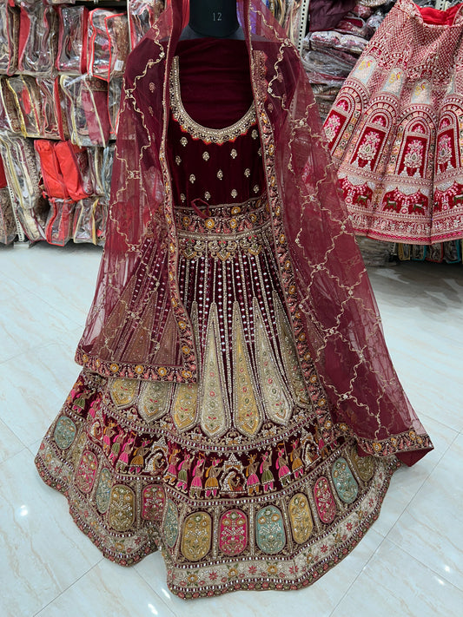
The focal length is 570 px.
Operator: What is the longest dimension of the maroon velvet blouse (m)? Tell me briefly.
Robot: Around 0.41 metres long.
